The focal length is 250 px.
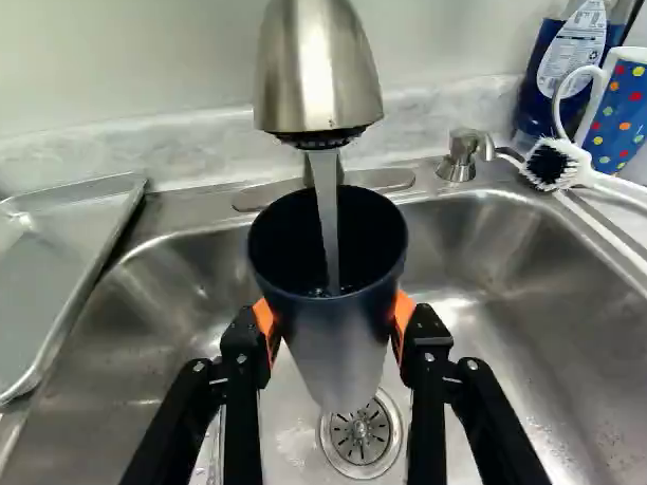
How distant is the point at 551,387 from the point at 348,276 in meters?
0.34

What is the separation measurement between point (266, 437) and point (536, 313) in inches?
15.24

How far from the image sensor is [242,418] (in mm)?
95

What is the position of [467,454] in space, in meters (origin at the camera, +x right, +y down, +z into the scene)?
(0.161, 0.237, 0.264)

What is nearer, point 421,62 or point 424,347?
point 424,347

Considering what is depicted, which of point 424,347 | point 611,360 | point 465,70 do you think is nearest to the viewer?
point 424,347

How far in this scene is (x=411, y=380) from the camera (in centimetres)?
12.0

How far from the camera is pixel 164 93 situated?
0.35 m

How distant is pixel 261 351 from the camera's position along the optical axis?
0.424 feet

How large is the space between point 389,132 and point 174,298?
396 millimetres

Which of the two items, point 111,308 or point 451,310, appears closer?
point 111,308

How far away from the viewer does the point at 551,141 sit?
11.78 inches

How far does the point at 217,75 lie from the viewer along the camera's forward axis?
13.58 inches

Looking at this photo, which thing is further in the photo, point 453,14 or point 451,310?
point 451,310

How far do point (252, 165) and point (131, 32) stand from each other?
202 millimetres

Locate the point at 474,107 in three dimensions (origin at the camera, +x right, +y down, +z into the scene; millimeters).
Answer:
(234, -210, 386)

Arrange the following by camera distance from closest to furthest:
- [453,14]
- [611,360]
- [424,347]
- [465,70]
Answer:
[424,347] < [611,360] < [453,14] < [465,70]

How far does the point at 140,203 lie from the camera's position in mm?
387

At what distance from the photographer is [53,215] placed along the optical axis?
379 mm

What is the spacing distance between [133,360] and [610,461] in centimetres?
52.7

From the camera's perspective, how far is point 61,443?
0.21m

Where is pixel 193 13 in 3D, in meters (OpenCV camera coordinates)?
(-0.153, -0.271, 0.303)

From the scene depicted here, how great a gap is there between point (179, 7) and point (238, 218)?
0.825ft
